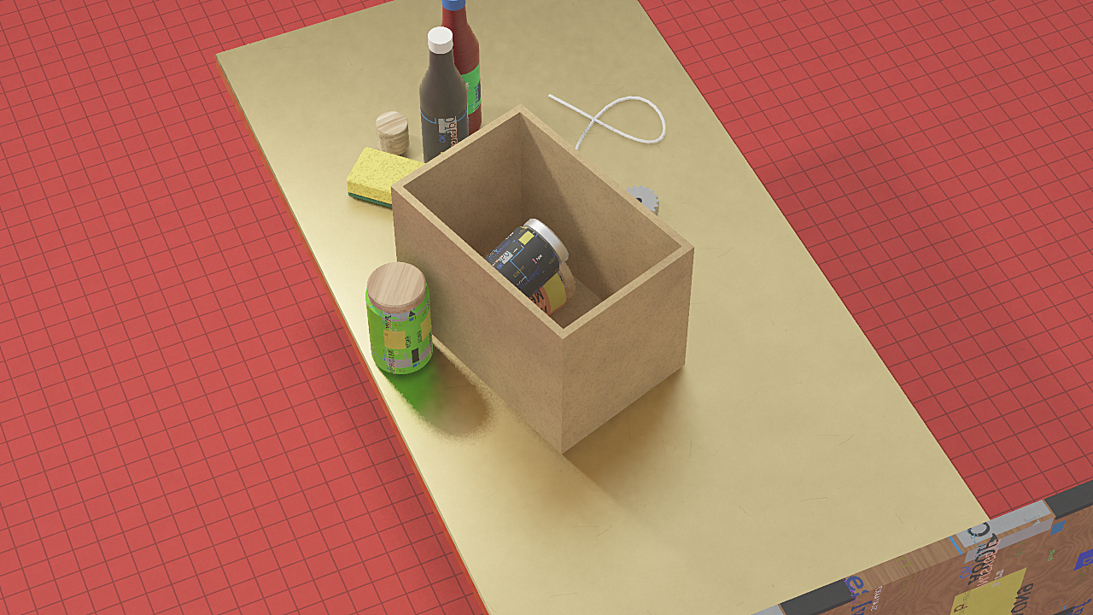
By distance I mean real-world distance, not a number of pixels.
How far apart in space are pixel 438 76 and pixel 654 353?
0.45 metres

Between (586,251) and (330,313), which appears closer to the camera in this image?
(586,251)

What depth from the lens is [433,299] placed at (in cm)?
258.7

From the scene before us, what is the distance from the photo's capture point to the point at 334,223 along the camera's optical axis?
2761 mm

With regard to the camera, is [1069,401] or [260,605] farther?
[1069,401]

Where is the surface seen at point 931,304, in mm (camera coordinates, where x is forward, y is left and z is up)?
(3529, -628, 5)

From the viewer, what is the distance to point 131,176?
12.154 ft

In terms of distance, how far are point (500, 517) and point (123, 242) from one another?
135.2cm

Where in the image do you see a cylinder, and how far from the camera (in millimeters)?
[392, 132], 2803 millimeters

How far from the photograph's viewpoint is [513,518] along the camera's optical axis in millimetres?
2481

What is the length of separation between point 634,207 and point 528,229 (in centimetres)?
13.6

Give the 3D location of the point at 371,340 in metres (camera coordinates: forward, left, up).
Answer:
(2.588, 0.210, -0.039)

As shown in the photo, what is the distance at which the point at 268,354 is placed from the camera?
3465 millimetres

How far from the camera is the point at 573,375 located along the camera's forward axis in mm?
2435

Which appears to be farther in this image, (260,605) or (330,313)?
(330,313)

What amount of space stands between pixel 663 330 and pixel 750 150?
127.5 centimetres

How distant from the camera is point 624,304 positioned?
241.6 cm

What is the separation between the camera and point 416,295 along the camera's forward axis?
8.255 feet
